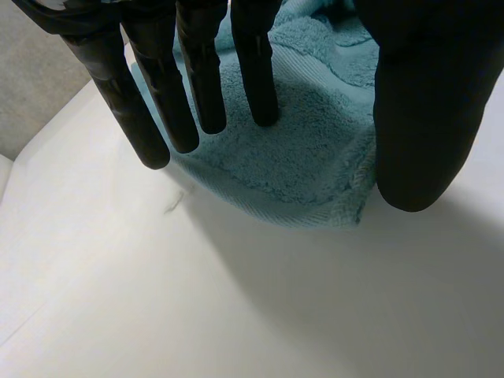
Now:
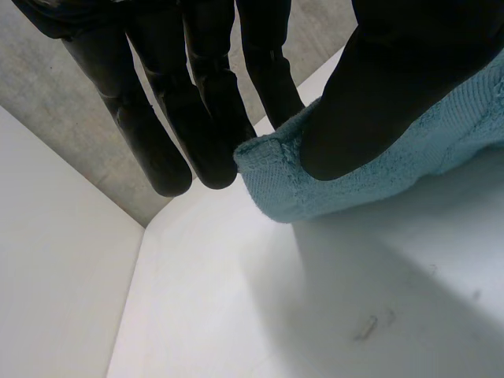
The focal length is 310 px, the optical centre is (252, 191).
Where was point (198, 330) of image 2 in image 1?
[55, 238]
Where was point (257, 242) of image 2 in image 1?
[111, 154]
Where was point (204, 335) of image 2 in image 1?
[59, 241]
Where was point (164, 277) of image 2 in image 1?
[29, 202]
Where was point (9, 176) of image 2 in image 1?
out of view
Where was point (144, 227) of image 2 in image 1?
[12, 160]
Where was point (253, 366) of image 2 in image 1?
[93, 252]
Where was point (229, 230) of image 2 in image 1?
[90, 147]
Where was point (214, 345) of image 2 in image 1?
[66, 246]
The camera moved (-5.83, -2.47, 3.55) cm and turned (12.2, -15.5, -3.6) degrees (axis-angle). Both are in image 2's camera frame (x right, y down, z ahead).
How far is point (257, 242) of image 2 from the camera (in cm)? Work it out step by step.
Match in image 1: (111, 154)
Lens distortion: small
Without the rotation = (111, 154) rotated by (-12.2, 15.5, 3.6) degrees = (204, 215)
Parallax in x = 204 - 257 = -53 px
Pixels from centre = 204 - 252 = -48 px
Depth = (focal length * move right - pixels from centre * move ahead) / parallax = (310 * (-5.83) - (-48) * 3.55) / (-53) = (-1807.3 - (-170.4)) / (-53) = -1636.9 / (-53) = 30.9 cm
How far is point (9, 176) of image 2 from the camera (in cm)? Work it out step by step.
Match in image 1: out of view, so can't triangulate
Estimated depth ~ 46.3 cm
